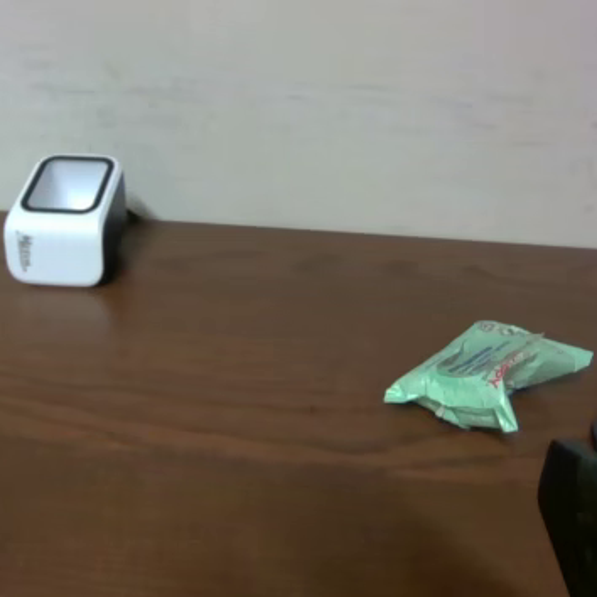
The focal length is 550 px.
How far is the white scanner beyond where the jaws currently end, along the gripper axis in centimetres? Reply in plain English. The approach depth from the fingertips to the white scanner is about 37 cm.
how far do I still have to push forward to be even with the green packet
Answer in centimetres. Reply in plain English. Along the tool axis, the green packet sits beyond the tool tip by 23 cm.
Horizontal alignment with the green packet requires moving which way, left or right? Reply in plain English. Compared with the jaws, the green packet is off to the right.
How big is the sideways gap from the hand to the white scanner, and which way in centimetres? Reply in plain English. For the fingers to line up with the white scanner, the hand should shift 16 cm left.
